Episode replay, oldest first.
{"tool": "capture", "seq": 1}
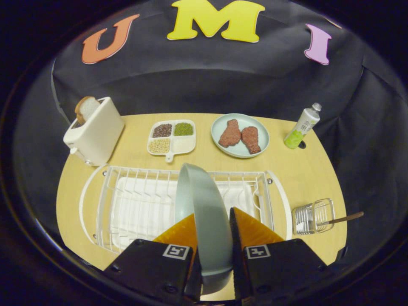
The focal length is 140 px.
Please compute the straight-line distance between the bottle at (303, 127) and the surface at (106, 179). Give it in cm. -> approx. 62.6 centimeters
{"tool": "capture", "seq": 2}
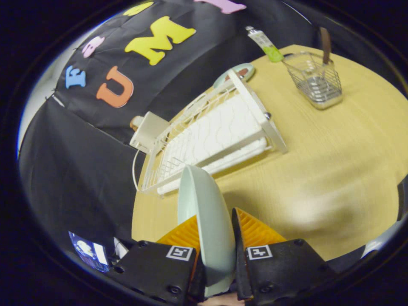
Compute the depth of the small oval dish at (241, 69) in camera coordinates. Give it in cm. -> approx. 47.6 centimeters
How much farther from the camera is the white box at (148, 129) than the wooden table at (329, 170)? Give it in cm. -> approx. 48.1 centimeters
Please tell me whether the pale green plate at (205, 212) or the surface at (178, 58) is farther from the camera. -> the surface at (178, 58)
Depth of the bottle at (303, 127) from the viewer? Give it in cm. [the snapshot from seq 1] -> approx. 34.9 centimeters
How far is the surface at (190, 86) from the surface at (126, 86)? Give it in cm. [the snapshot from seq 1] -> approx. 30.1 centimeters
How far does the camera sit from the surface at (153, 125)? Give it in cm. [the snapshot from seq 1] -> approx. 51.7 centimeters
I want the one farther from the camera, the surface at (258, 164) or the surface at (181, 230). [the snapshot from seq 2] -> the surface at (258, 164)
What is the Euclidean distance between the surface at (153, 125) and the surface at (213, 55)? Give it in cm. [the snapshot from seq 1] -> approx. 39.4 centimeters
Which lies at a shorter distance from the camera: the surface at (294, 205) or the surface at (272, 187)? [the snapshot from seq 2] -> the surface at (294, 205)
